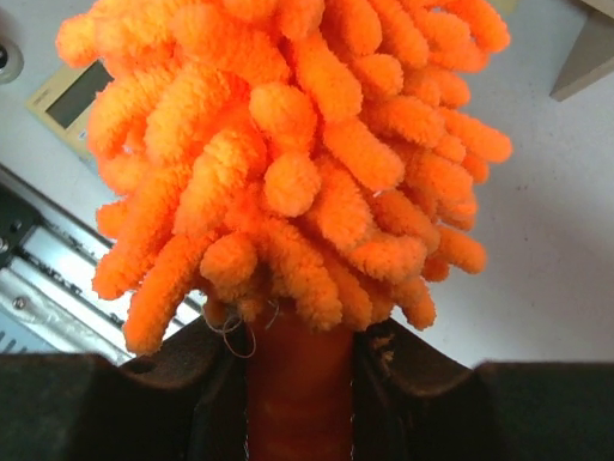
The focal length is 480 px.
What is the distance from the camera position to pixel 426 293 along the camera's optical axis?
0.105 metres

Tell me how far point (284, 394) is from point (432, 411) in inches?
2.36

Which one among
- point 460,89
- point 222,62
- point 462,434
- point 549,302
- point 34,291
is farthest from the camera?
point 549,302

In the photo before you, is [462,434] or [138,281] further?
[138,281]

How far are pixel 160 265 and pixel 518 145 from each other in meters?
0.402

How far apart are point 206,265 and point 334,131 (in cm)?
3.3

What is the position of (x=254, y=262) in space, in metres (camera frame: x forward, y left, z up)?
(0.087, 0.010, -0.006)

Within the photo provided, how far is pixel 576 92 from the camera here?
1.305 feet

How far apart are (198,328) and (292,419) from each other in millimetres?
29

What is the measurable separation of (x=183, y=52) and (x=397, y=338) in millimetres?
67

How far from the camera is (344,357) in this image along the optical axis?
0.341 feet

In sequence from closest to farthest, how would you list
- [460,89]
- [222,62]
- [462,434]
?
[462,434] < [222,62] < [460,89]

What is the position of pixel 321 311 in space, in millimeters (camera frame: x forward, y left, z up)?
(87, -3, -15)

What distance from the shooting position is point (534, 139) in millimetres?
418

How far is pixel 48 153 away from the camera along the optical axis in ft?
1.284

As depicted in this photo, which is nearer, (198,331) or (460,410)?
(460,410)

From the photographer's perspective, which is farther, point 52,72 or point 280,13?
point 52,72

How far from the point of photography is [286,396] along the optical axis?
0.101 metres

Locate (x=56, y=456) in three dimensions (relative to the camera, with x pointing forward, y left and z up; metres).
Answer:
(0.033, 0.018, -0.016)

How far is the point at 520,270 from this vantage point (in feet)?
1.340

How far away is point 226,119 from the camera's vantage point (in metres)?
0.084

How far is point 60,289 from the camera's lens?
1.259ft
